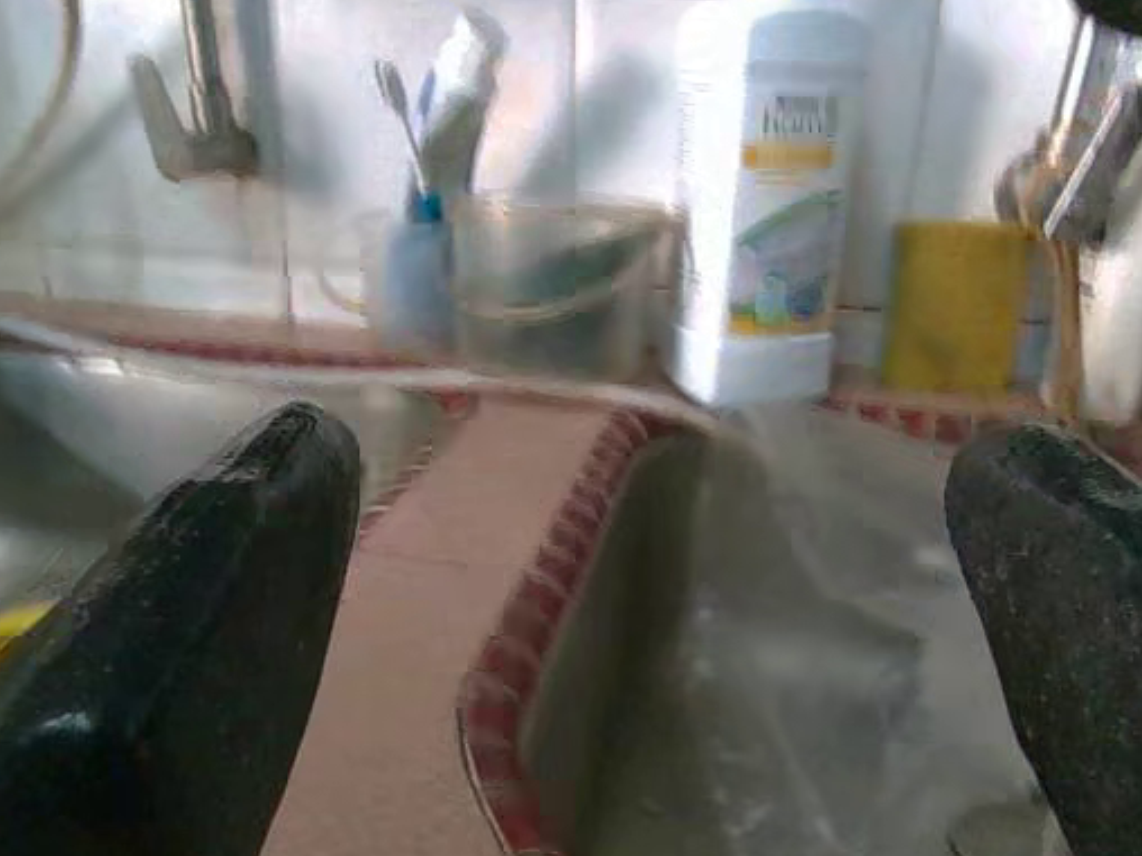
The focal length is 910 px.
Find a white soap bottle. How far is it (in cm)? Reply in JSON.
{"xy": [772, 50], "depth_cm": 39.7}
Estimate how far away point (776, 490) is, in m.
0.425
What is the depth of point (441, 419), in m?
0.464
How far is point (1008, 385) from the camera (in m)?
0.493
